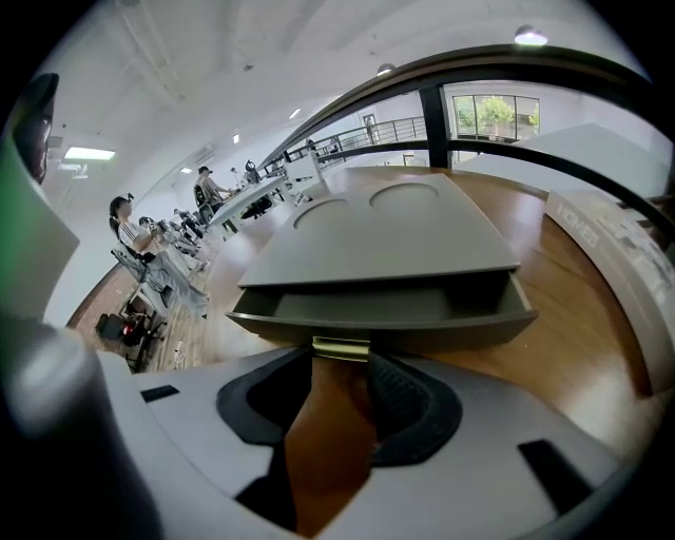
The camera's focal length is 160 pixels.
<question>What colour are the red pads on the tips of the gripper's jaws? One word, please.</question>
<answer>Black</answer>
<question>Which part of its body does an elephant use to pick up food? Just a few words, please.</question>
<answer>Its trunk</answer>
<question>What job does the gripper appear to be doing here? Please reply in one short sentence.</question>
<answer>It seems to be opening or closing a drawer by its handle.</answer>
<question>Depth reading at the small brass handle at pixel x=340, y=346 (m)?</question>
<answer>0.101 meters</answer>
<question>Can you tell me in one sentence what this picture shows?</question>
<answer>A wide-angle view shows a gripper in front of a grey box with an open drawer on a wooden tabletop, with people seated in a large bright room behind it.</answer>
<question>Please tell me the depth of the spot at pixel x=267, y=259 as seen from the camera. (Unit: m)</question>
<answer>0.169 meters</answer>
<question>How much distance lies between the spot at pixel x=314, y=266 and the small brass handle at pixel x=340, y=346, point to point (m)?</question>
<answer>0.067 meters</answer>
